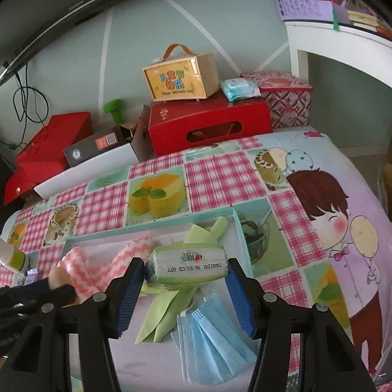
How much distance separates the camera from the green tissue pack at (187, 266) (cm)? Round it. 9 cm
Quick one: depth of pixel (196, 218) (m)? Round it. 0.25 m
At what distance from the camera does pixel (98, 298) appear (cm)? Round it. 6 cm
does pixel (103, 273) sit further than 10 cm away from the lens yes
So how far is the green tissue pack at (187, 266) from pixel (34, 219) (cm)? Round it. 54 cm
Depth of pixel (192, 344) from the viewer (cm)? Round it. 14 cm
